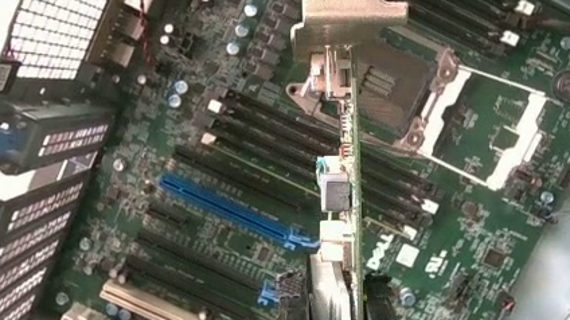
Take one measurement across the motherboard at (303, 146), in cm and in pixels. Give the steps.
Physical span ~ 29.1 cm
Endpoints: (123, 70), (534, 243)
Span in the image = sqrt((534 - 123)**2 + (243 - 70)**2) = 446 px
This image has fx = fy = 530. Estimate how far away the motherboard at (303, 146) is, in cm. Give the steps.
Distance = focal length * physical span / span in the image = 530 * 29.1 / 446 = 34.6 cm
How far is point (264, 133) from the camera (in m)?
0.339
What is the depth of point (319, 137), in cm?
34.1
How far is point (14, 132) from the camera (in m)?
0.232
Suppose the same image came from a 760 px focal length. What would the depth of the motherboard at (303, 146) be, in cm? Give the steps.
Distance = focal length * physical span / span in the image = 760 * 29.1 / 446 = 49.6 cm
